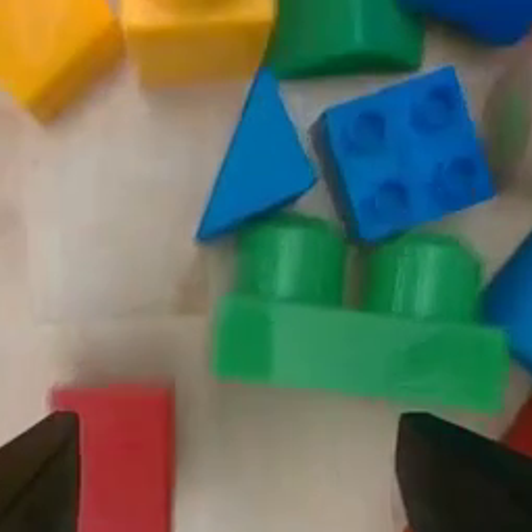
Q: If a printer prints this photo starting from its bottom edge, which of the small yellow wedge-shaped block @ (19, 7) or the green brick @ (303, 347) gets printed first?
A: the green brick
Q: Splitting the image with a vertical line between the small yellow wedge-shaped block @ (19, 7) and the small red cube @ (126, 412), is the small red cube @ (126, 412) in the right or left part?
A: right
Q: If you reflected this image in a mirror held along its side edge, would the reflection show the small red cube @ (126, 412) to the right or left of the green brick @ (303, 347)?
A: right
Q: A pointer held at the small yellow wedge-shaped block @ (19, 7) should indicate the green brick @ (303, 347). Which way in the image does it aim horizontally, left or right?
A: right
